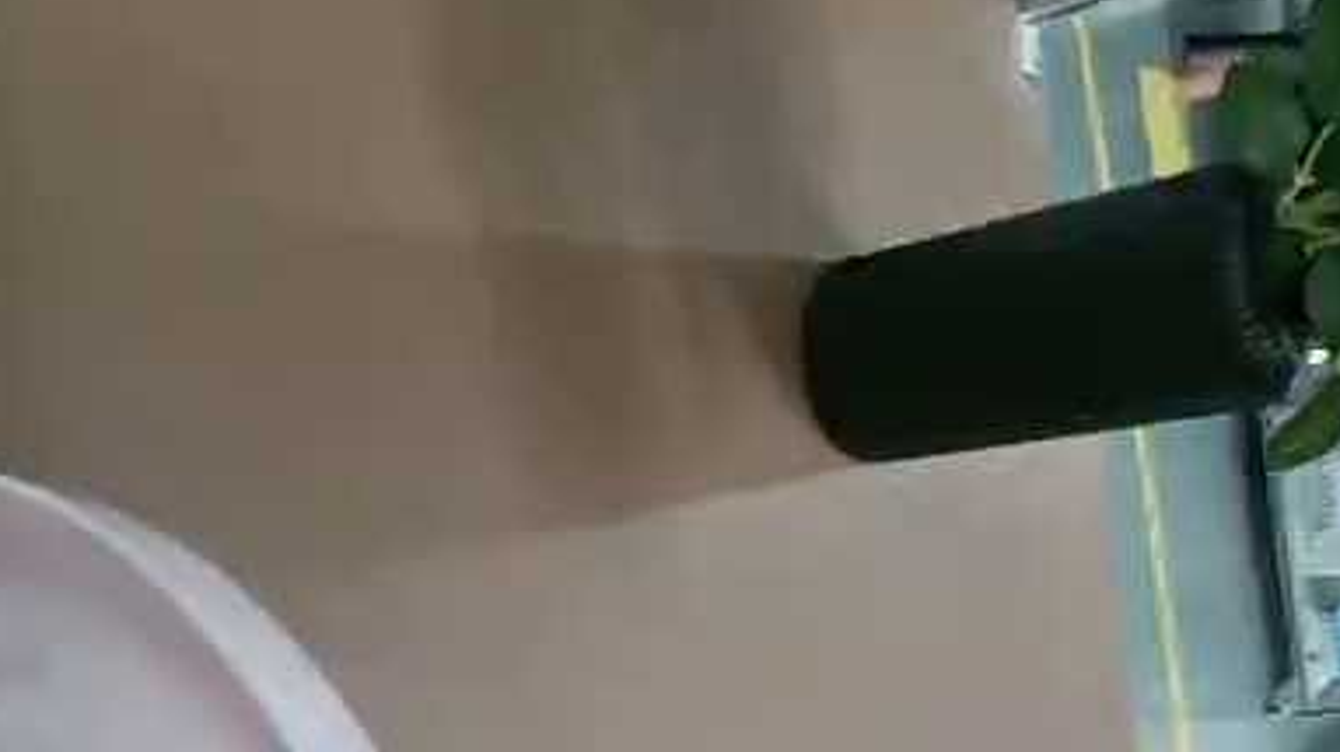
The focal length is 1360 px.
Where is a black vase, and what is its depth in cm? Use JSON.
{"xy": [1058, 320], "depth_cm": 52.1}
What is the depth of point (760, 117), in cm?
58.6
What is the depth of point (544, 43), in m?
0.481
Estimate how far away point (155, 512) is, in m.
0.349
